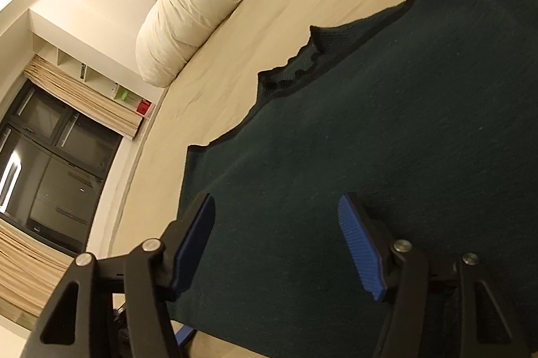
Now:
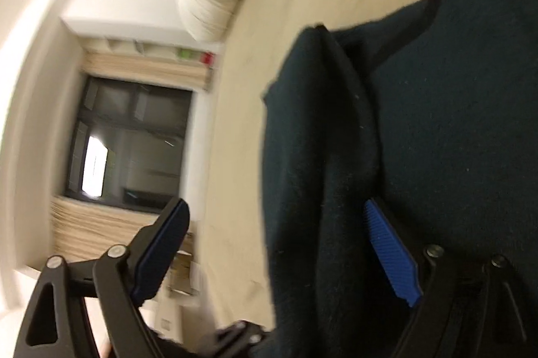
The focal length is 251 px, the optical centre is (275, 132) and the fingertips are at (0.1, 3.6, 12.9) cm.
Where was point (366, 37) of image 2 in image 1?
[355, 31]
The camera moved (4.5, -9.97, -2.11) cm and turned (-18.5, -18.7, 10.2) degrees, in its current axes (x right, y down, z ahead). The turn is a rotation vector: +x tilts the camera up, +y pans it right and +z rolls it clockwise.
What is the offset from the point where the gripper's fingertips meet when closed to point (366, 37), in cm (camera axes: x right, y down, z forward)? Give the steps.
Same point in image 1: (355, 31)
Lens distortion: too large to triangulate
Depth by eye ≈ 15.3 cm
Right of the camera ≈ 6.1 cm
Down from the camera ≈ -6.4 cm
Offset = (right, down, depth) - fingertips = (6.1, -6.4, 15.3) - (0.1, 3.6, 12.9) = (6.0, -10.0, 2.4) cm
Between the fingers? no
